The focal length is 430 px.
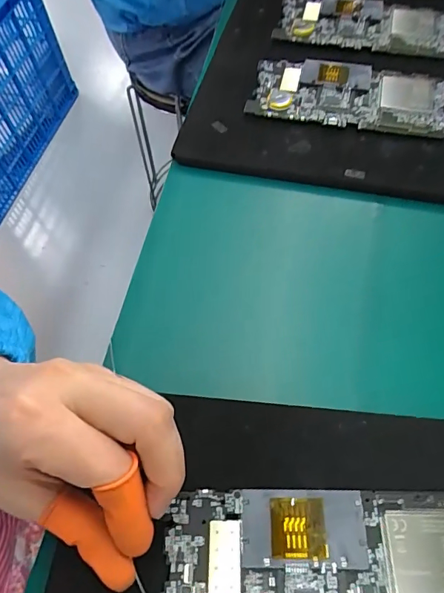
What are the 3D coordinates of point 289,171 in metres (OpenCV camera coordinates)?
(0.051, -0.094, 0.320)

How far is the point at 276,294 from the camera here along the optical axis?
36.2 cm

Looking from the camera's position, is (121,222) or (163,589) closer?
(163,589)

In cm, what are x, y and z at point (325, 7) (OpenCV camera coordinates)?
(9.1, -25.6, 37.6)

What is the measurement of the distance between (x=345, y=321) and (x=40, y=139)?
1291 mm

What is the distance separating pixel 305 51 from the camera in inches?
14.12

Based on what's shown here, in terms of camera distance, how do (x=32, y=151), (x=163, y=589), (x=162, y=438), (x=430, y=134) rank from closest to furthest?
1. (x=162, y=438)
2. (x=163, y=589)
3. (x=430, y=134)
4. (x=32, y=151)

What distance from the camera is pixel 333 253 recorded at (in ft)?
1.115

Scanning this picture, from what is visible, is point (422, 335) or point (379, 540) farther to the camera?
point (422, 335)

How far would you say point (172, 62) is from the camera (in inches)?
25.41

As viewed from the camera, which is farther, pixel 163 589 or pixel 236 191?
pixel 236 191

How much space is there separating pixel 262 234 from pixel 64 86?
4.286ft

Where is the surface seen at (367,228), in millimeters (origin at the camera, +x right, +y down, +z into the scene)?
(111, -52, 324)

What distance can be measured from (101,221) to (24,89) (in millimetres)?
439

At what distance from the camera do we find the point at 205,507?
0.207m

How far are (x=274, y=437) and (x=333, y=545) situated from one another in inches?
2.14

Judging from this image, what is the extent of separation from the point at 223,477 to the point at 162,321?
0.188 meters

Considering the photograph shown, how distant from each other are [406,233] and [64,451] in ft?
0.896

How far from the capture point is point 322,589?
0.189 m

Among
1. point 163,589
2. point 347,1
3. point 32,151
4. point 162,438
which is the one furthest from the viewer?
point 32,151

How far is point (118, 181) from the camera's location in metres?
1.352

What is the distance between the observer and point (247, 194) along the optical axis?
327 mm

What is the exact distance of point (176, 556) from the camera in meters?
0.198
